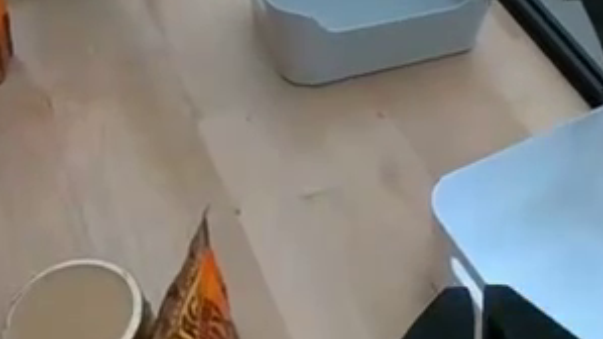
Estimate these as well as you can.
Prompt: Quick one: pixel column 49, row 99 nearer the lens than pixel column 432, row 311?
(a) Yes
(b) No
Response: (b) No

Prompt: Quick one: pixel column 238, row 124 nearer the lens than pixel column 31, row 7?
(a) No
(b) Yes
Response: (b) Yes

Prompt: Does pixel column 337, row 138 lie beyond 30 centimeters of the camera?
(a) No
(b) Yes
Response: (b) Yes

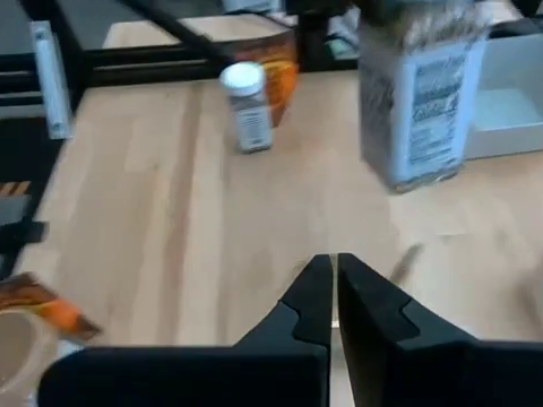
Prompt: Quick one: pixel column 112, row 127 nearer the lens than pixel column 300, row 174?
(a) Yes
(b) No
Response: (b) No

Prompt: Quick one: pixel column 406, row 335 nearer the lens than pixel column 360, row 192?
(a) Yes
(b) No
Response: (a) Yes

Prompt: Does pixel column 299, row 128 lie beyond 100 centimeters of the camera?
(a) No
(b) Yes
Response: (a) No

